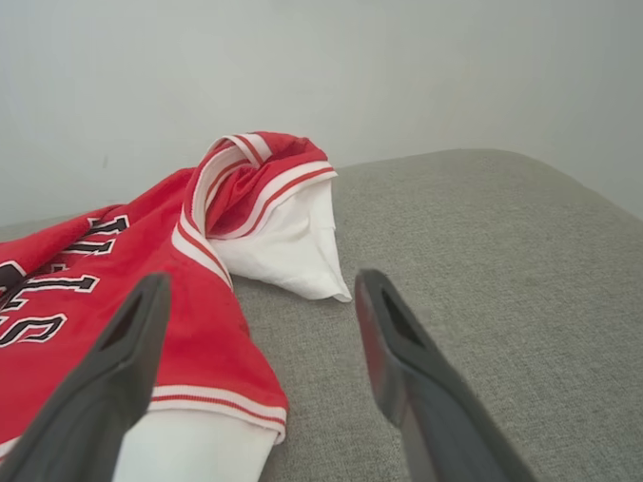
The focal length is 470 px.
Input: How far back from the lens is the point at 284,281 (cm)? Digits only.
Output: 26.7
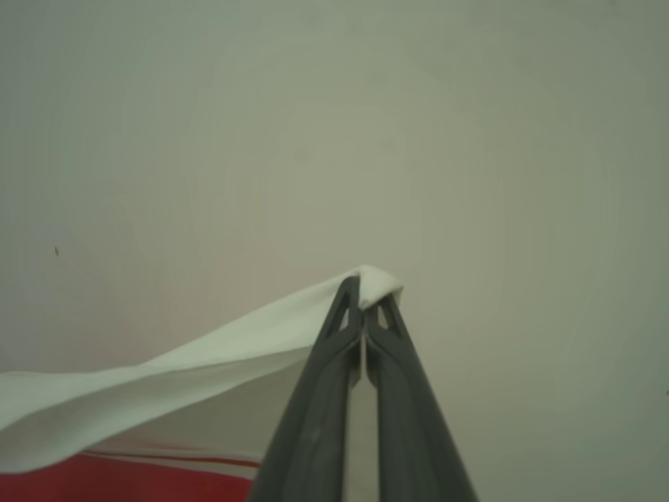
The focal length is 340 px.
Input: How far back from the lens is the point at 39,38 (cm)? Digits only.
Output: 38.9
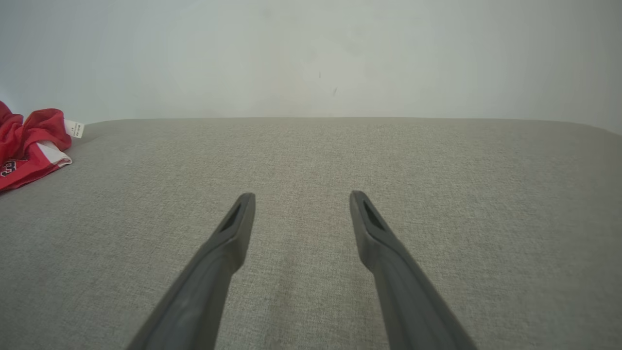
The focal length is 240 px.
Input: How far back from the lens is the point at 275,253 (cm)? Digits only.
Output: 17.9
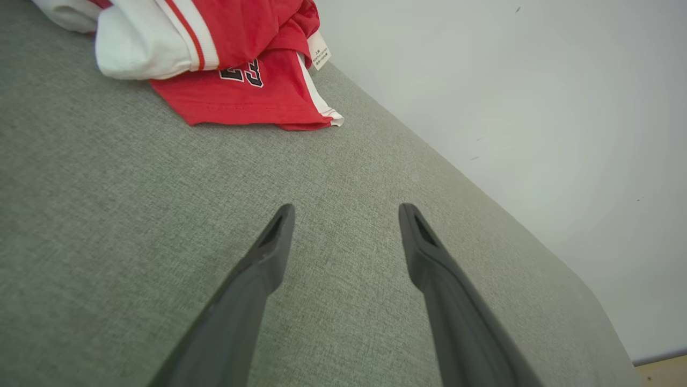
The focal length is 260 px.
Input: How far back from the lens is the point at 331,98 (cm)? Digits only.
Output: 28.6
